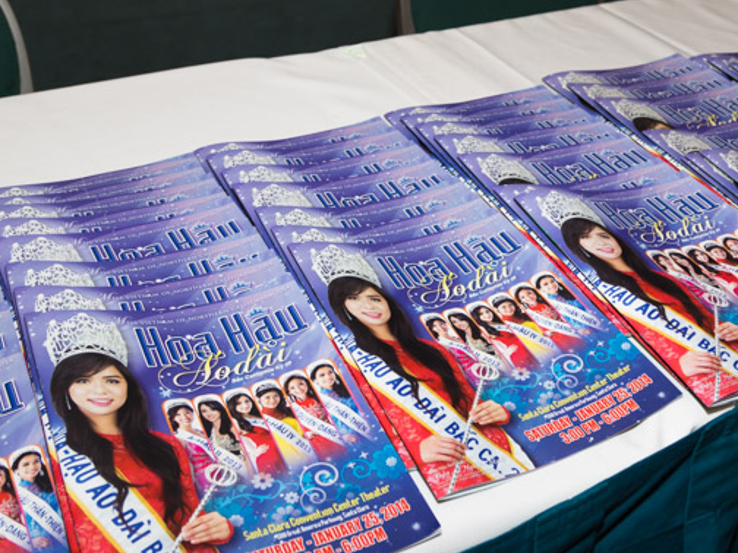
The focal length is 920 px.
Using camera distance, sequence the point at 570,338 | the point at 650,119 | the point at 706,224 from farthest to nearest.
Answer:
the point at 650,119, the point at 706,224, the point at 570,338

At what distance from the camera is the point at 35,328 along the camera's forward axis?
0.63 m

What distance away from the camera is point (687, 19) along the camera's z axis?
3.92 feet

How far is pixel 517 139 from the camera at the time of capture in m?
0.87

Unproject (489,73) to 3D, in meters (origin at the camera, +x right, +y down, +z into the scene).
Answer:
(0.14, -0.23, 1.04)

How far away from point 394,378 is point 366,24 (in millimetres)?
1739

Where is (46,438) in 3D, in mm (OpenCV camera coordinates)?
(-185, 94, 560)

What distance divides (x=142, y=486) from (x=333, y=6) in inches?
70.1

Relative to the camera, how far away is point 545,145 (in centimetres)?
86

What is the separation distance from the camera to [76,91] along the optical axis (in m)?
1.01

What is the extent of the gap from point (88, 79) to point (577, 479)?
1719 mm

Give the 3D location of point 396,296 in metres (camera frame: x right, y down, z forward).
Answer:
(0.02, 0.01, 0.66)

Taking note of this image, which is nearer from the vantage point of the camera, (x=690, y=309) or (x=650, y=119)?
(x=690, y=309)

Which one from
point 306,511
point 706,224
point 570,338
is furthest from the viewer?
point 706,224

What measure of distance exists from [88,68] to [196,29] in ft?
0.78

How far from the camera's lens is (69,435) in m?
0.56

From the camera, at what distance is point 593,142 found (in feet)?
2.83

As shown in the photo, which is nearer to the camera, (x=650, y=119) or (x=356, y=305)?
(x=356, y=305)

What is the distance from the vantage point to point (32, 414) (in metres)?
0.57

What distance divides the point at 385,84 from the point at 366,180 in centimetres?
24

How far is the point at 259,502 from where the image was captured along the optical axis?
520 millimetres

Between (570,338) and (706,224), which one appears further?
(706,224)

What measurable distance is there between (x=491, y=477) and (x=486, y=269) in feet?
0.65
